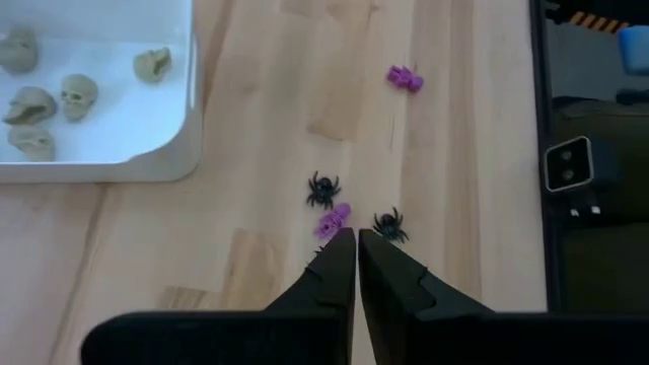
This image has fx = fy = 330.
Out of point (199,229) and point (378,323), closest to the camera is point (378,323).
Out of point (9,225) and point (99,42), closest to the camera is point (9,225).
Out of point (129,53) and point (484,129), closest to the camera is point (129,53).
